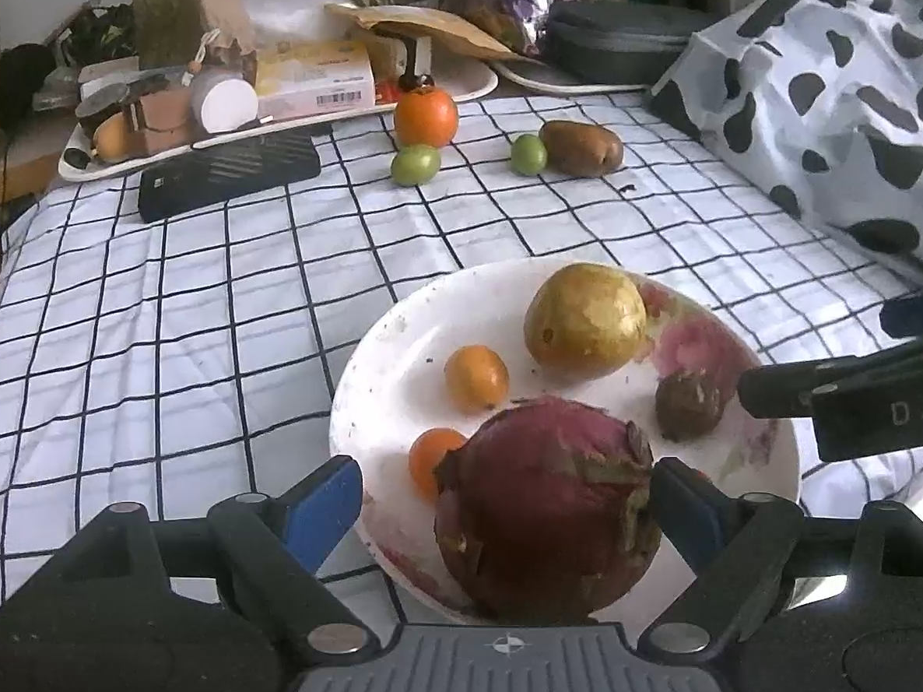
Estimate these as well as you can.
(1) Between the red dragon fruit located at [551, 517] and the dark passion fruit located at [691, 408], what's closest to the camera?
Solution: red dragon fruit
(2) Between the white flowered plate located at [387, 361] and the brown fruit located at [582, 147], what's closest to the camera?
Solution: white flowered plate
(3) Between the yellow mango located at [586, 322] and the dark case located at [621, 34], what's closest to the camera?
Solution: yellow mango
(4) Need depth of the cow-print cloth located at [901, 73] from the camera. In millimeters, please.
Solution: 465
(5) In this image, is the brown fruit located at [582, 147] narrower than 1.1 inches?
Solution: no
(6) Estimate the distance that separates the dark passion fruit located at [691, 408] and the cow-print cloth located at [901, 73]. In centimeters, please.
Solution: 50.5
